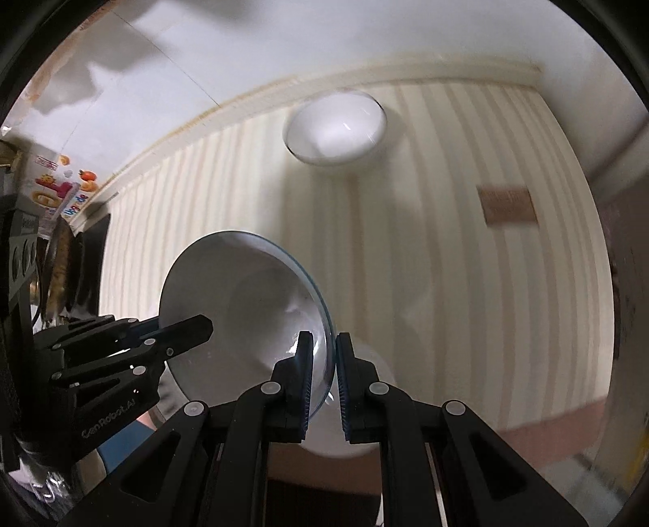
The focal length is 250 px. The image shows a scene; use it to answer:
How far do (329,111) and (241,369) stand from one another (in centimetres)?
31.3

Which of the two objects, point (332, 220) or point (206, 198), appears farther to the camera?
point (206, 198)

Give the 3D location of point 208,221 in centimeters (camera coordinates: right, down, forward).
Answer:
(-17.3, -8.1, 34.0)

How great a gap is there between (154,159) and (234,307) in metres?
0.470

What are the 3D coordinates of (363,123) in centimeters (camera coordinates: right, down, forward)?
(5.1, -19.3, 27.3)

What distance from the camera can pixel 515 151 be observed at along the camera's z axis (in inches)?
8.42

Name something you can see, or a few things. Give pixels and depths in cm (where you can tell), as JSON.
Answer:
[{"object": "brown tag", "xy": [507, 205], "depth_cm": 21.6}, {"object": "striped counter", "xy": [426, 264], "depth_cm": 24.1}, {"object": "plate", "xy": [243, 308], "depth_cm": 17.2}, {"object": "white bowl", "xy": [335, 128], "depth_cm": 29.2}, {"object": "colourful packet", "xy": [61, 191]}]

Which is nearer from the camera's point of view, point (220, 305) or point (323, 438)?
point (220, 305)

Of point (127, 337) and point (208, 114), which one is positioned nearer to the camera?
point (127, 337)

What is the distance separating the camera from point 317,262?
0.914ft

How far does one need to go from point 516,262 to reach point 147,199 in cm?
63.0

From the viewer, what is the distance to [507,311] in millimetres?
206

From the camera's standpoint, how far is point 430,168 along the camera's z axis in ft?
0.818

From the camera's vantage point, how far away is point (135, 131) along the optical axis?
32.0 cm

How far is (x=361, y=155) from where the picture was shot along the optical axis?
0.267 m

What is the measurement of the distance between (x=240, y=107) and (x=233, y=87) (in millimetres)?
39

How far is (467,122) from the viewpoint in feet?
0.778

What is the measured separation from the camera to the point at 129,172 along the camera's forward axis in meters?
0.424
